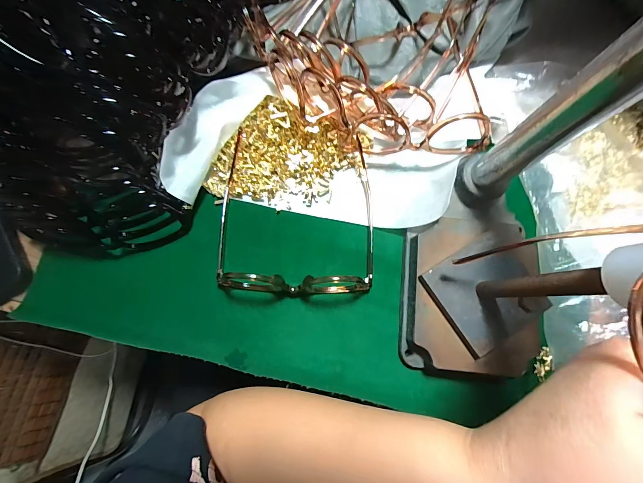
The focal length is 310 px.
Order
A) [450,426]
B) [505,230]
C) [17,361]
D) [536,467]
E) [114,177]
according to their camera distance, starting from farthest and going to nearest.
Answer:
[17,361], [114,177], [505,230], [450,426], [536,467]

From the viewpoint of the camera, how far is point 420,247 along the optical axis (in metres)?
0.27

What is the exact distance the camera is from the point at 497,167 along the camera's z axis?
23.6cm

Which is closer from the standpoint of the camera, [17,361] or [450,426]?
[450,426]

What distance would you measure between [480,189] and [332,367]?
205 mm

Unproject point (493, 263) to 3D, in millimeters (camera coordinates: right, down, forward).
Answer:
(146, 19, 260)

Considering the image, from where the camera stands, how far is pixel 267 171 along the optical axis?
305mm

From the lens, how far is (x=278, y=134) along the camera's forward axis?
1.003 ft

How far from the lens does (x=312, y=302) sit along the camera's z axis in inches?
11.51

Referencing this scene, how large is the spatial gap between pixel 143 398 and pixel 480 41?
1.13 metres

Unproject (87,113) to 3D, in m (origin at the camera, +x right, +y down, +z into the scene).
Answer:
(-0.195, -0.107, 0.255)

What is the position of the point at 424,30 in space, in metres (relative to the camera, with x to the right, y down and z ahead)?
(0.107, -0.219, 0.319)

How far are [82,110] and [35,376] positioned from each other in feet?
2.33

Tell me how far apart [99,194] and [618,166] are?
50.3cm

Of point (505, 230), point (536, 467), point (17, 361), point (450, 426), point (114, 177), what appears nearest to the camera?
point (536, 467)

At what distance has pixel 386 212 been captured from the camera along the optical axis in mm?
299

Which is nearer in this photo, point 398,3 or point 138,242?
point 138,242

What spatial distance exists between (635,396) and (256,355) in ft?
0.82

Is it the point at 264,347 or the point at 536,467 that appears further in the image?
the point at 264,347

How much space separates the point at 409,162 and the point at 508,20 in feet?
0.51

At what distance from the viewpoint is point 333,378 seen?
10.83 inches

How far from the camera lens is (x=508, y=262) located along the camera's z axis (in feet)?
0.85

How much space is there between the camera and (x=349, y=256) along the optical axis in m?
0.30
